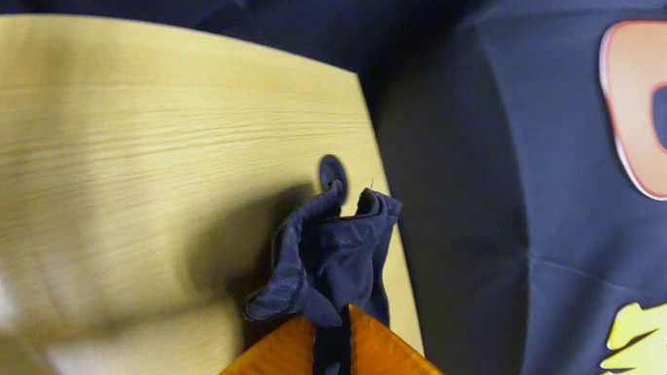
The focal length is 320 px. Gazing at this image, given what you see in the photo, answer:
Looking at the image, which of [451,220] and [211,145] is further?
[451,220]

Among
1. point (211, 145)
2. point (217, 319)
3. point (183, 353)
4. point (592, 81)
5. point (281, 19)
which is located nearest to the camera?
point (183, 353)

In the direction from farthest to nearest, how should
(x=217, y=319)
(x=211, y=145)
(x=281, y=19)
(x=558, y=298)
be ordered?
(x=281, y=19), (x=558, y=298), (x=211, y=145), (x=217, y=319)

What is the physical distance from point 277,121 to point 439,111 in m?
0.226

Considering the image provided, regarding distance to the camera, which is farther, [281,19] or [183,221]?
[281,19]

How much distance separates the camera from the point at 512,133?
0.334 m

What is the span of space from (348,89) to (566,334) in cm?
54.2

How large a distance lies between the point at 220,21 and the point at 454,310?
0.678m

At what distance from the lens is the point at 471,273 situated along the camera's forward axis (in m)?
0.397

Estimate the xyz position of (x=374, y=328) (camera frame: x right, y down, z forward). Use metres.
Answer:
(0.017, 0.068, 0.118)

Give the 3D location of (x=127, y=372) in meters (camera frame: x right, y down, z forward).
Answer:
(-0.109, 0.110, 0.107)

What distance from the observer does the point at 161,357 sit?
128 millimetres

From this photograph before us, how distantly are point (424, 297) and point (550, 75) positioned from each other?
0.409 meters

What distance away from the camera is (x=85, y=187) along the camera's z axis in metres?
0.122

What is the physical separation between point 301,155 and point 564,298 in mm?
423

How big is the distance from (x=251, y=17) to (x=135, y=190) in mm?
488

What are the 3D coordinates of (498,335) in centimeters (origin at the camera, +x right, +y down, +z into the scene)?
(26.0, 26.6, 38.6)

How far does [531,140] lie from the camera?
32.3cm

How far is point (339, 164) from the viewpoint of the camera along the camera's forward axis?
34.3 cm

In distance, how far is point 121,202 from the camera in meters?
0.139

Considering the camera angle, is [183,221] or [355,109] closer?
[183,221]

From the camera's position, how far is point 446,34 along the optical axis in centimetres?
35.1

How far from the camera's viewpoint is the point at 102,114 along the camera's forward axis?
0.443 feet
